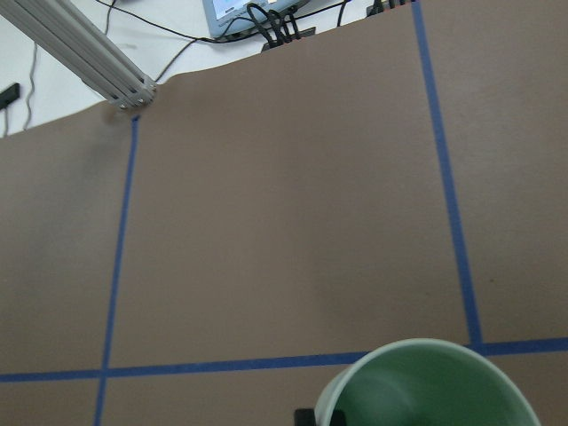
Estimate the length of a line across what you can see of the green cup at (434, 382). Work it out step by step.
Physical span ~ 7.9 cm
Edge pixels: (330, 382), (511, 382)
Apparent span = 511 - 330 = 181 px
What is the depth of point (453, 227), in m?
0.394
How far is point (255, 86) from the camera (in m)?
0.504
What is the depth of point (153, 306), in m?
0.437
